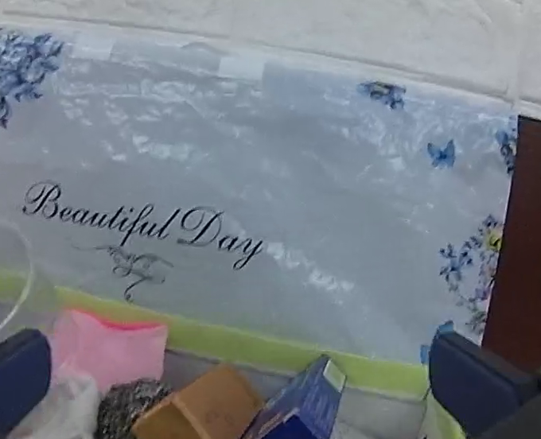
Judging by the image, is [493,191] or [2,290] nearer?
[2,290]

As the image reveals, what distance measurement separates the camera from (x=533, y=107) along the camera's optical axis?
1.243 ft

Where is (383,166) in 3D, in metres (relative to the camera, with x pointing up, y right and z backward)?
(0.033, 0.072, -0.370)

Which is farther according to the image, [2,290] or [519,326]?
[519,326]

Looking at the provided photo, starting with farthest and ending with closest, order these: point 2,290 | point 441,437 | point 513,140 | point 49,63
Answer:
point 49,63 > point 513,140 > point 2,290 > point 441,437

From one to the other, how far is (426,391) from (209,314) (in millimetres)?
153

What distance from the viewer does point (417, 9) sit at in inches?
15.07

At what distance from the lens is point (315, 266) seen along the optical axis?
378mm

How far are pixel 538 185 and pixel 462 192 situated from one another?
5.3 centimetres

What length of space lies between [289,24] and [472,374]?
329mm

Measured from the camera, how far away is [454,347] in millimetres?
121

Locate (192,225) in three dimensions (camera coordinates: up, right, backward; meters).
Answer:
(-0.004, -0.050, -0.384)

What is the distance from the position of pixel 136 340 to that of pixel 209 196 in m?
0.12

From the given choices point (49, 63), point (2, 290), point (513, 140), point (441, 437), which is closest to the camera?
point (441, 437)

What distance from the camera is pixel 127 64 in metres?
0.39

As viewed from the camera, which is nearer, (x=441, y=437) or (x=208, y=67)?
(x=441, y=437)

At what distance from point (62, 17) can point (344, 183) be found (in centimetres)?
24.5

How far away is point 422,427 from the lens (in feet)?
0.98

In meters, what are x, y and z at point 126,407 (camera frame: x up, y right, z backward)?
(-0.080, -0.060, -0.237)

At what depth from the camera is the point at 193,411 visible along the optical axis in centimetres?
21.8

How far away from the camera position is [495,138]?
362 mm

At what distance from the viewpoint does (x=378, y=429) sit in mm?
307

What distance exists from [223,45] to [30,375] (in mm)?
326
